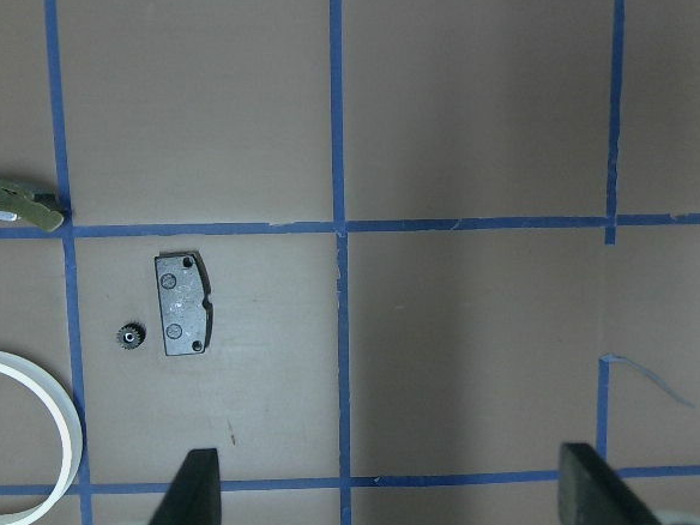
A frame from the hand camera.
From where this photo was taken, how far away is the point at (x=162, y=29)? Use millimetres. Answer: 467 millimetres.
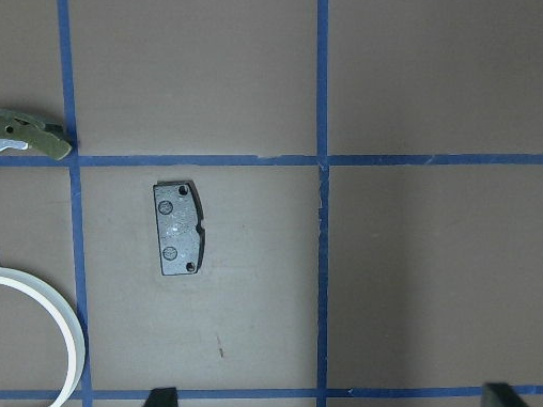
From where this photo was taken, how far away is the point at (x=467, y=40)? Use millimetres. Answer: 464 millimetres.
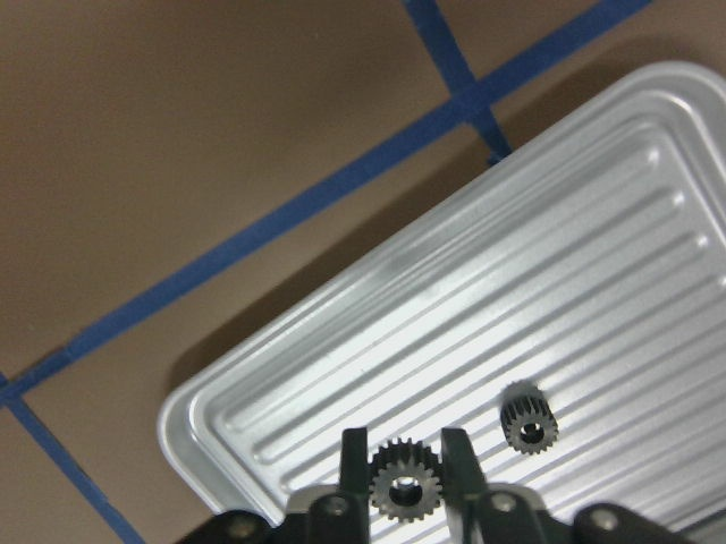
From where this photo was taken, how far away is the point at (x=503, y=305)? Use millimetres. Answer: 212 millimetres.
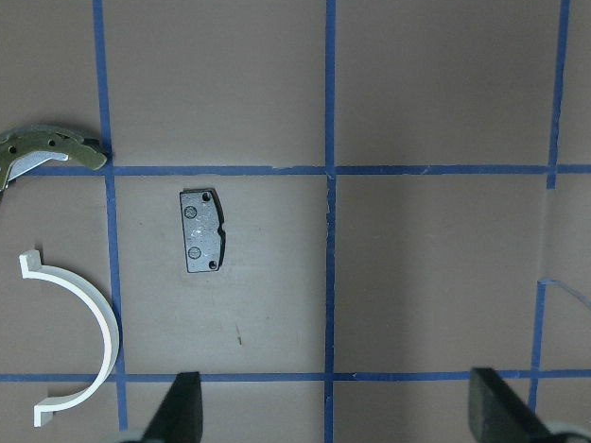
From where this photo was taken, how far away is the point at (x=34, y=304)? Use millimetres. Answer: 497 millimetres.
